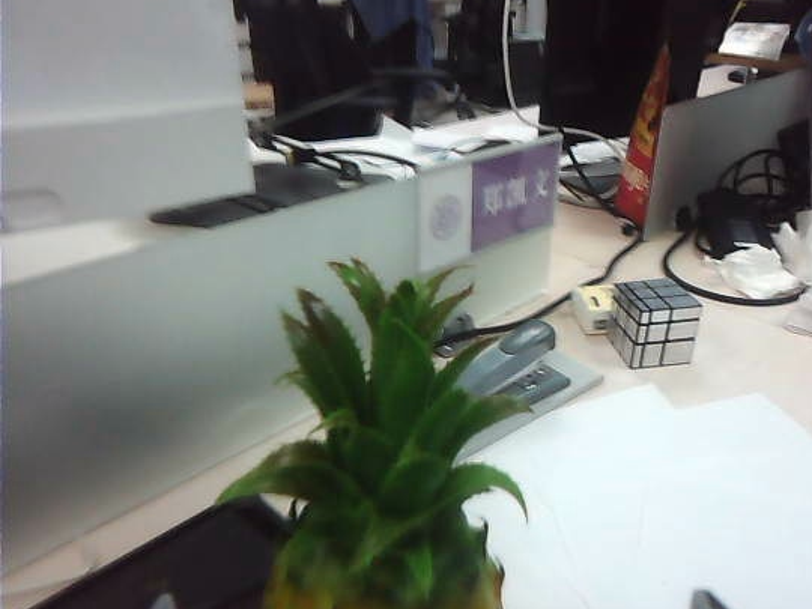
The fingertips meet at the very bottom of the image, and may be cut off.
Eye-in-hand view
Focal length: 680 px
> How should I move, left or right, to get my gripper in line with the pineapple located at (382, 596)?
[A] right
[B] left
B
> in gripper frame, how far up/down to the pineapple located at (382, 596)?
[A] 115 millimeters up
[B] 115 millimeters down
B
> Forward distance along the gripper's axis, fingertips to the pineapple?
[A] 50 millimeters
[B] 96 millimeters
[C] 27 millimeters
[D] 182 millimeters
B
